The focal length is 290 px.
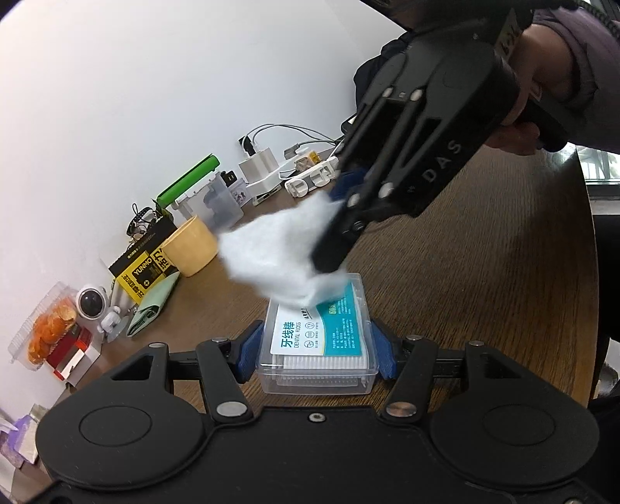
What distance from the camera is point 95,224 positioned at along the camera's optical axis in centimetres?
55.8

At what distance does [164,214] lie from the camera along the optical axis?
61.4 centimetres

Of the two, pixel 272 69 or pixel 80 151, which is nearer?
pixel 80 151

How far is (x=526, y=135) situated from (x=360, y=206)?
10.6cm

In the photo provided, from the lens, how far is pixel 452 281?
0.167 meters

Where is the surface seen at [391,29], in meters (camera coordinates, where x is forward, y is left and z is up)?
(0.940, -0.321, 0.982)

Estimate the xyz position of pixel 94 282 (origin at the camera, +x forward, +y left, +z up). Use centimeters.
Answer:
(55.9, 56.1, -6.8)

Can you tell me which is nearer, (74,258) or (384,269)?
(384,269)

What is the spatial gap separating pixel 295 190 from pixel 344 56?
951mm

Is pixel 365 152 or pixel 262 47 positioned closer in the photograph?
pixel 365 152

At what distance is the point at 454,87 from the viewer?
9.1 centimetres

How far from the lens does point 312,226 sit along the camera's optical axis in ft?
0.520

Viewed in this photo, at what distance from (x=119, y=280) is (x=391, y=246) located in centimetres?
60.0

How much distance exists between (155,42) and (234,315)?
0.857m

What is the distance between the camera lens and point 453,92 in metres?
0.091

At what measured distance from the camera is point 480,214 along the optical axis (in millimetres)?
201

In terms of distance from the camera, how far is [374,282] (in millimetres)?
210
